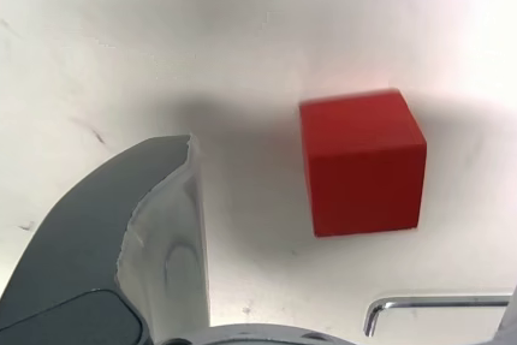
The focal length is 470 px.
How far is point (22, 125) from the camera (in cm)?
21.1
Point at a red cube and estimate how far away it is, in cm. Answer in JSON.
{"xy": [362, 140], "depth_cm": 16.3}
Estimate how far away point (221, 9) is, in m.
0.172
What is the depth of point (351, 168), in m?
0.162
